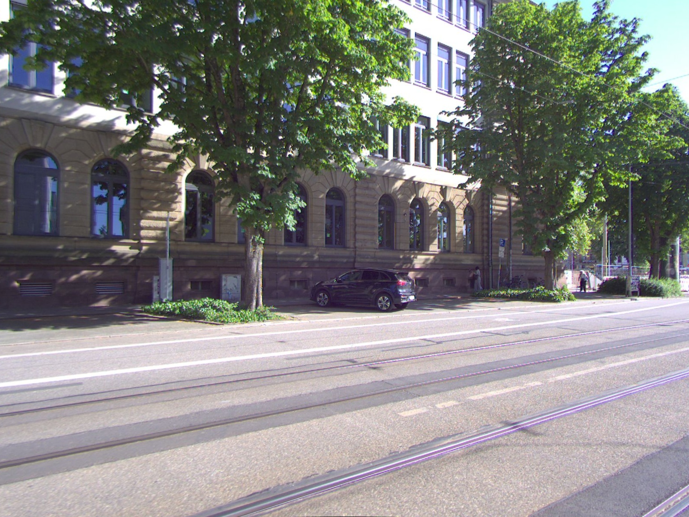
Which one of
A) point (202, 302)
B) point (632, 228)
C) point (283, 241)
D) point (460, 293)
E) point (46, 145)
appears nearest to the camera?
point (202, 302)

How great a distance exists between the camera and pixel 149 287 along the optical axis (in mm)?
16219

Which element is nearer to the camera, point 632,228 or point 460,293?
point 460,293

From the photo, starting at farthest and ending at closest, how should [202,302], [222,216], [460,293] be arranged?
[460,293] → [222,216] → [202,302]

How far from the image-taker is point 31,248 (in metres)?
14.6

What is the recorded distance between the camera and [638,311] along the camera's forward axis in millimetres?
15371

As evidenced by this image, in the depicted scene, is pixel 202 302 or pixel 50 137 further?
pixel 50 137

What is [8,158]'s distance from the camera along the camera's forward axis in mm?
14454

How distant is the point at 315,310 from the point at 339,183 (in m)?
8.68

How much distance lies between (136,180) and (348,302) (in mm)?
9442

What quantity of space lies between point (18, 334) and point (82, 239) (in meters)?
6.46

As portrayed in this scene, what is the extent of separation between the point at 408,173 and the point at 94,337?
1837cm

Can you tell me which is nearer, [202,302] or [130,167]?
[202,302]

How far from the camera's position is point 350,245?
21.8 m

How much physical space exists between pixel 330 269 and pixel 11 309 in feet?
40.9

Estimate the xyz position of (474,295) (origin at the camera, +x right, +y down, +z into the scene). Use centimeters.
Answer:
(695, 189, 2258)

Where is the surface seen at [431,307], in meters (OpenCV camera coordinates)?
(3.32, 1.81, 16.09)

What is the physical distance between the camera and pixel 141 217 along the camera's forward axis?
53.8 feet

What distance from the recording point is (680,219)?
1016 inches

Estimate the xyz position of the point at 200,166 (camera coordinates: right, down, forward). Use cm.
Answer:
(-608, -371, 1805)

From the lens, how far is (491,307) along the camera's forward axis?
663 inches

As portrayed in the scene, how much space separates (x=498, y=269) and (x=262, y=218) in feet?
64.3

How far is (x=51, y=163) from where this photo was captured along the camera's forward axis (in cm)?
1643
